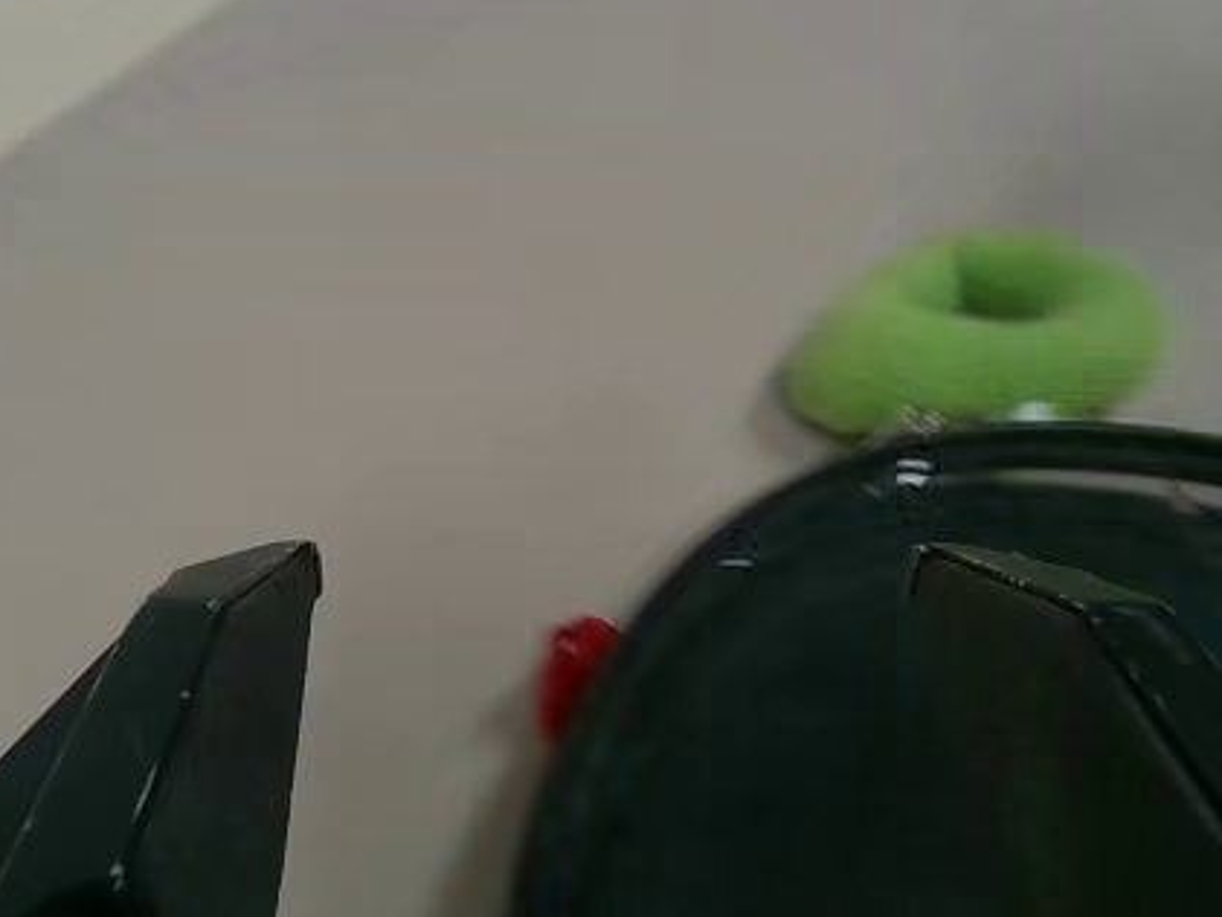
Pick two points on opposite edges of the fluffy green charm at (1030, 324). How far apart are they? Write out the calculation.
Physical span ≈ 7.6 cm
Opposite edges: (801, 343), (1166, 314)
Span in the image = sqrt((1166 - 801)^2 + (343 - 314)^2) = 366 px
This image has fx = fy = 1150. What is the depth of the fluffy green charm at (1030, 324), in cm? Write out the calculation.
Distance from the camera = focal length * physical span / span in the image = 1150 * 7.6 / 366 = 23.9 cm
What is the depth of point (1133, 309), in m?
0.240
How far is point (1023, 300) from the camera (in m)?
0.254
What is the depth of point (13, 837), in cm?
6.3
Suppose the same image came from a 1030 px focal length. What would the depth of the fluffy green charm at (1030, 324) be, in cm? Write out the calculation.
Distance from the camera = focal length * physical span / span in the image = 1030 * 7.6 / 366 = 21.4 cm
